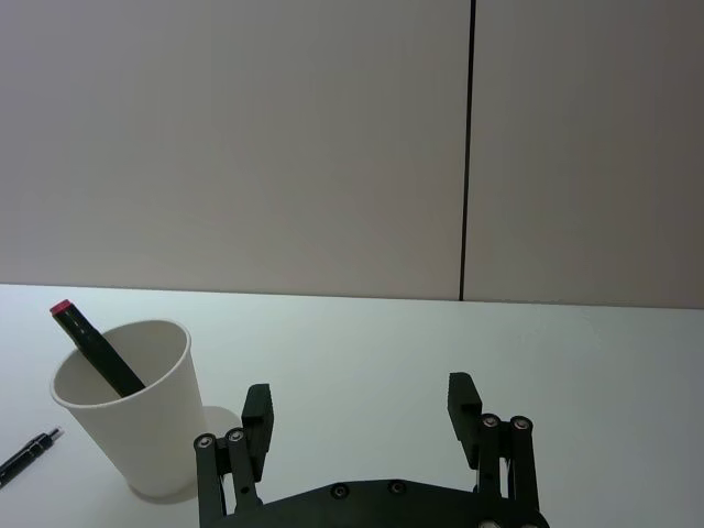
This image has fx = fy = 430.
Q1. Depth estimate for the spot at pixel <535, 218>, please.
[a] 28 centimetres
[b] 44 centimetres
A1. b

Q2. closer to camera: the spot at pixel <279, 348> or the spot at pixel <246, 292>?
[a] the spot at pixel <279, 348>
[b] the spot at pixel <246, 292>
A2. a

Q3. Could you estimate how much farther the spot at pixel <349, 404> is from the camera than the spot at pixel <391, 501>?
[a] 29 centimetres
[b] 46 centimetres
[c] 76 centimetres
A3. a

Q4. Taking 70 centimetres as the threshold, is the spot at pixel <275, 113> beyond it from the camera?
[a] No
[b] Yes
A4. a

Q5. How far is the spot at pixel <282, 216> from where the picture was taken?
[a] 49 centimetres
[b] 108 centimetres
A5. a

